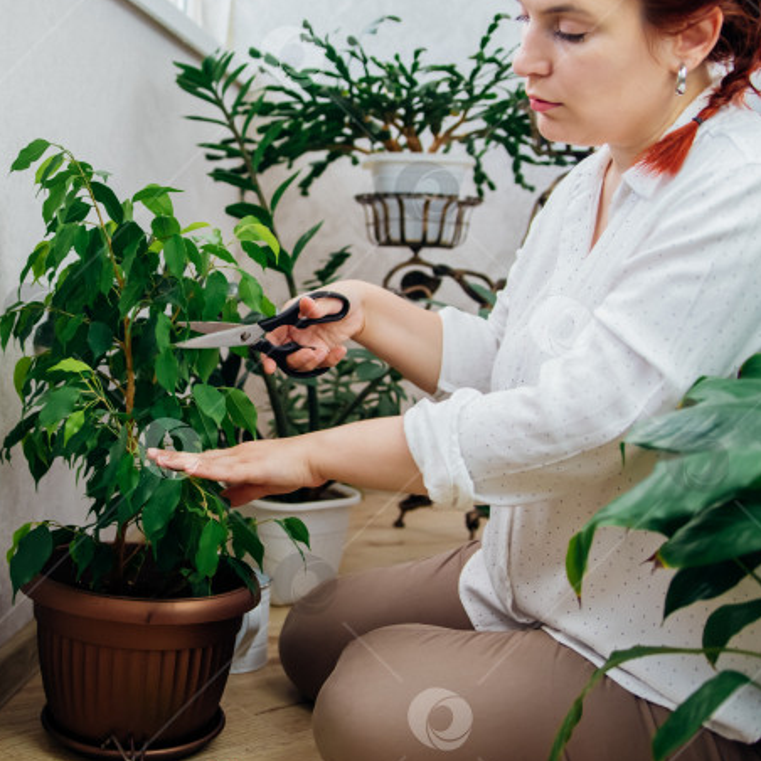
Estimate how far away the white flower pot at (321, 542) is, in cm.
185.4
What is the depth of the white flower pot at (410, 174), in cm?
224.2
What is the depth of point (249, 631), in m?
1.535
